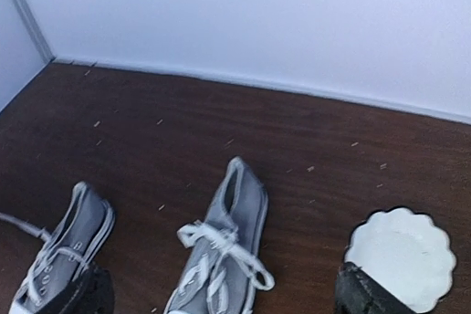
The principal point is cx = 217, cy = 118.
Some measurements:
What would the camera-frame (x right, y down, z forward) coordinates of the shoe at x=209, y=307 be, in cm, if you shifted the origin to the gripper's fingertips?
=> (-0.9, 14.1, 18.7)
